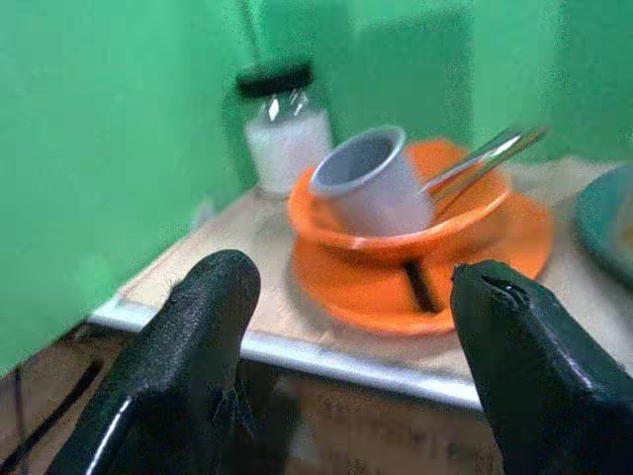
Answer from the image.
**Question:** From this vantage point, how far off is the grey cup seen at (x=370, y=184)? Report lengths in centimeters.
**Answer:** 30.1 centimeters from the camera.

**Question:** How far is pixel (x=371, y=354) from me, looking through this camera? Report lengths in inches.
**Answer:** About 11.1 inches from the camera.

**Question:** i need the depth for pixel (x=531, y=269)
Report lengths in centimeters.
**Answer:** Depth: 29.6 centimeters.

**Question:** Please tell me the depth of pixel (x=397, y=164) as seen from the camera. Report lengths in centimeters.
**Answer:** The depth is 30.7 centimeters.

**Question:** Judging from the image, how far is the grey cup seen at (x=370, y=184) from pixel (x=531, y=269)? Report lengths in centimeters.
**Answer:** The distance is about 13.3 centimeters.

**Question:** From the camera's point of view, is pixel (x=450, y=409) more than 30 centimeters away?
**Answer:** no

